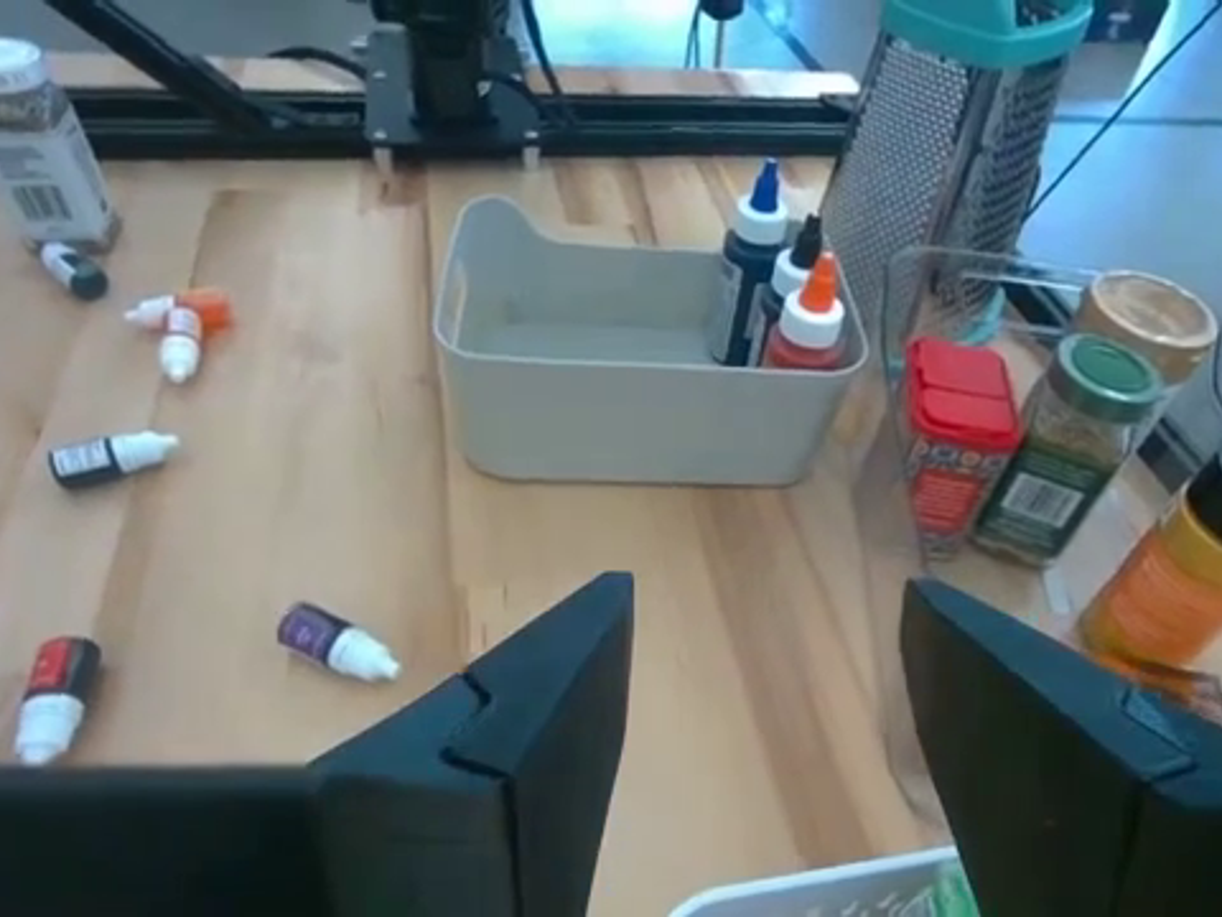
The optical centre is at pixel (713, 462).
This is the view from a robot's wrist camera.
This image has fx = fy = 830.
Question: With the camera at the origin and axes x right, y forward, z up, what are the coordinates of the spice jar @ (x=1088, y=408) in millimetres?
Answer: (158, 341, 23)

